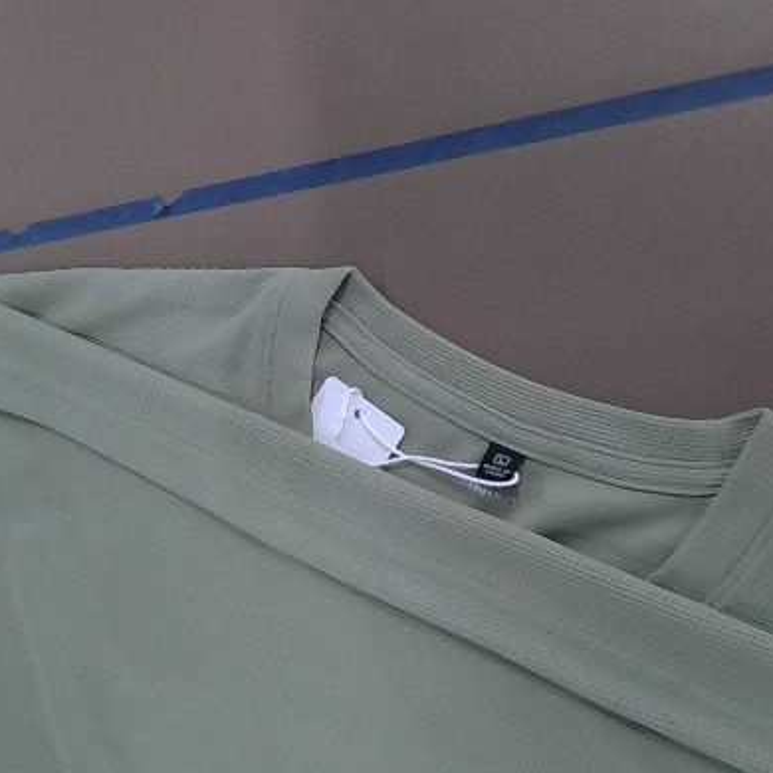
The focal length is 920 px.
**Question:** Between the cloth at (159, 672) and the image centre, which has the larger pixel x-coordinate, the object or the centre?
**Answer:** the centre

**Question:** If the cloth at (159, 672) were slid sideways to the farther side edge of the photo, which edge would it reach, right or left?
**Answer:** right

